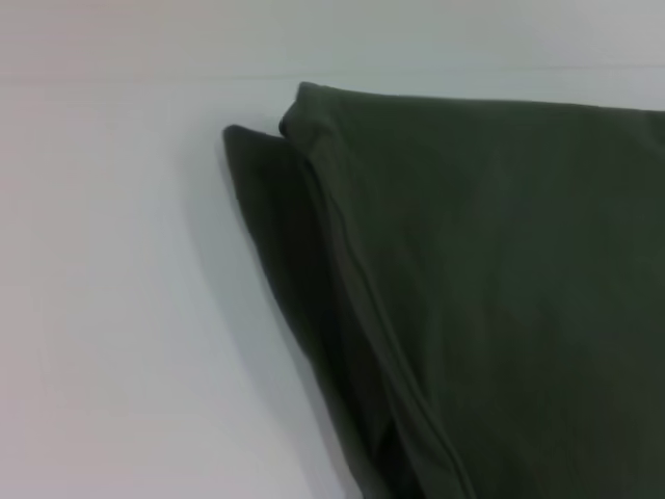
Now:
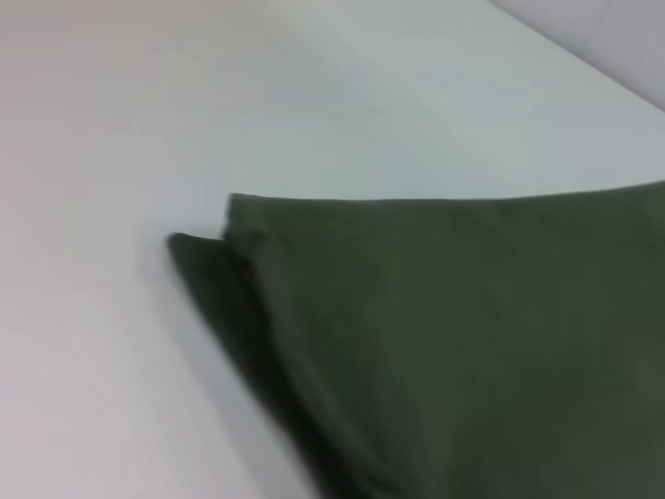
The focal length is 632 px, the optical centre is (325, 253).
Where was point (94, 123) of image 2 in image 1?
[215, 111]
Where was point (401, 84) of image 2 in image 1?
[610, 14]
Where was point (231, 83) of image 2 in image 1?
[388, 30]
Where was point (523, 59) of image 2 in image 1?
out of view
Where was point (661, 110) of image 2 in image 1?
out of view
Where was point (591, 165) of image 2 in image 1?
out of view
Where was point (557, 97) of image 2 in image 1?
out of view
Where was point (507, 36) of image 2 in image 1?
out of view
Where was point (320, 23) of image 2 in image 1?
out of view
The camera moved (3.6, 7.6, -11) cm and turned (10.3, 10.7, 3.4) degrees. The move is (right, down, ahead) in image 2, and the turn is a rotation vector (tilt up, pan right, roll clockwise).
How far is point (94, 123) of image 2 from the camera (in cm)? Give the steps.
In image 1: (215, 111)
Lens distortion: small
Corrected for the turn = (215, 111) rotated by (-10.3, -10.7, -3.4) degrees = (86, 233)
Parallax in y = 233 - 123 = 110 px
Pixels from centre = 233 - 253 = -20 px
Depth = (focal length * move down - pixels from centre * move ahead) / parallax = (632 * 7.6 - (-20) * (-11)) / 110 = (4803.2 - 220) / 110 = 4583.2 / 110 = 41.7 cm
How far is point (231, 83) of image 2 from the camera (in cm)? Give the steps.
In image 1: (388, 30)
Lens distortion: small
Corrected for the turn = (388, 30) rotated by (-10.3, -10.7, -3.4) degrees = (260, 152)
Parallax in y = 152 - 83 = 69 px
Pixels from centre = 152 - 253 = -101 px
Depth = (focal length * move down - pixels from centre * move ahead) / parallax = (632 * 7.6 - (-101) * (-11)) / 69 = (4803.2 - 1111) / 69 = 3692.2 / 69 = 53.5 cm
